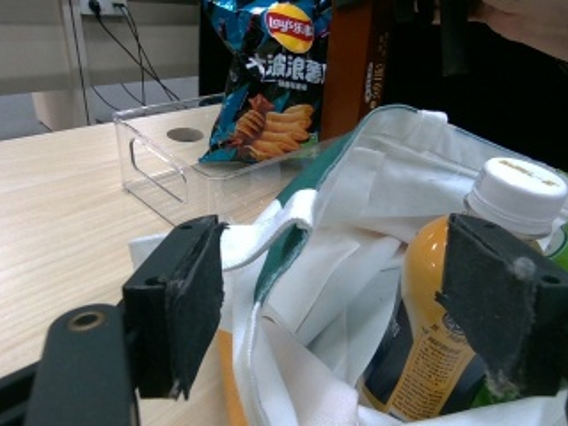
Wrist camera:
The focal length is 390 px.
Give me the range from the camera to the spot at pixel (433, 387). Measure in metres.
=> 0.170 metres
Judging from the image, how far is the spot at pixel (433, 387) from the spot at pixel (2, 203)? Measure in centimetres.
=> 38.0 centimetres
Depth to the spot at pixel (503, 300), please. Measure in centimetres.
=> 7.6 centimetres
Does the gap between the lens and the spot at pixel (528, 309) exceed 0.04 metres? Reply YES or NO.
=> YES
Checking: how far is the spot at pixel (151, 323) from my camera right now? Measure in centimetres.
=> 6.8 centimetres
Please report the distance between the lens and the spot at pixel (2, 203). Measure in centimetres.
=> 35.6 centimetres
